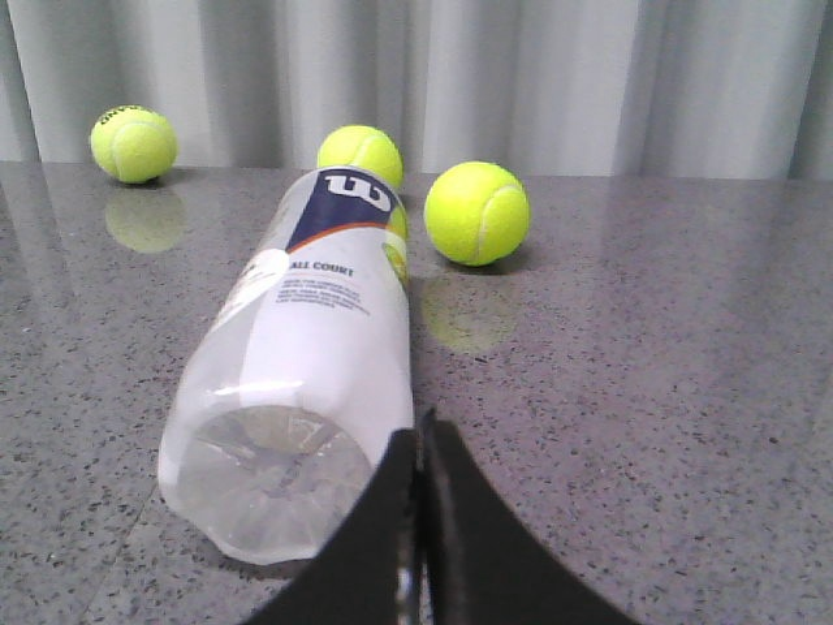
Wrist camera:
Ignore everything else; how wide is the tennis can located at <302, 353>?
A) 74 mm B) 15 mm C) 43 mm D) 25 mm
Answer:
A)
